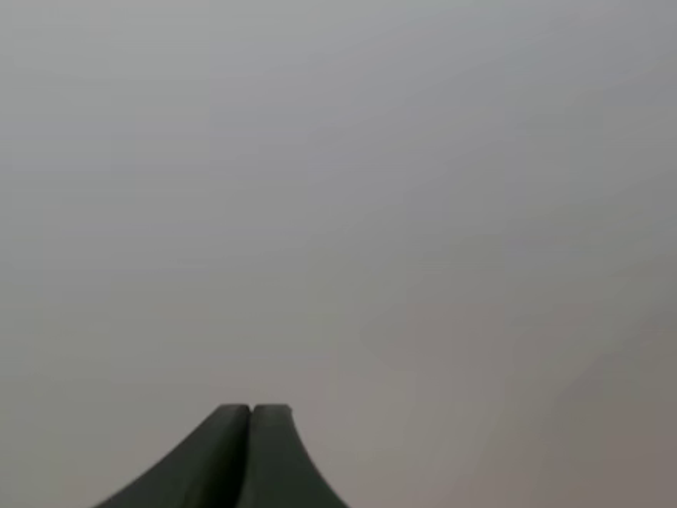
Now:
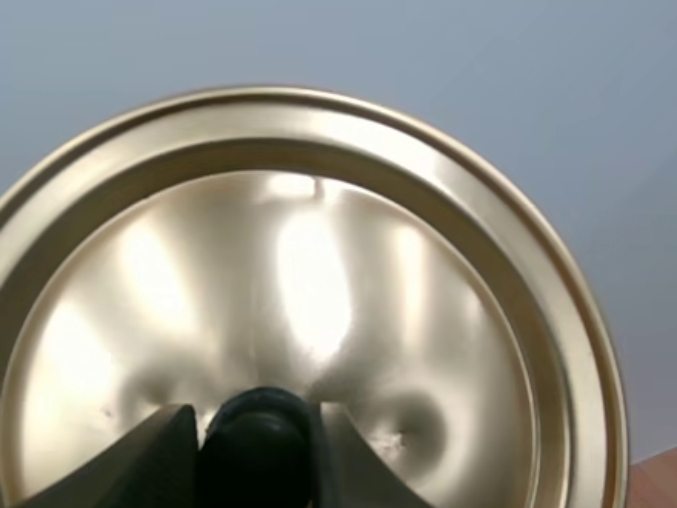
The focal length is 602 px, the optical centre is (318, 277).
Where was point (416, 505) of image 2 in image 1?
on the gripper
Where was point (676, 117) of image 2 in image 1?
out of view
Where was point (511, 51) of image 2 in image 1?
[643, 16]
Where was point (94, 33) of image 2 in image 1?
out of view
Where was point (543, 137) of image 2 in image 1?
out of view
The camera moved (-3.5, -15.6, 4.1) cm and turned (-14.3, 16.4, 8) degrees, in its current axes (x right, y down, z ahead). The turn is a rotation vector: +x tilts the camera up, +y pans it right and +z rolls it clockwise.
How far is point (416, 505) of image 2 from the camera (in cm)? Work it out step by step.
Same point in image 1: it moves with the camera, so can't triangulate
Depth by eye: about 7.8 cm
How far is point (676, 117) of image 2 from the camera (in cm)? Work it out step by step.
Same point in image 1: out of view, so can't triangulate
Depth by eye: about 37.2 cm
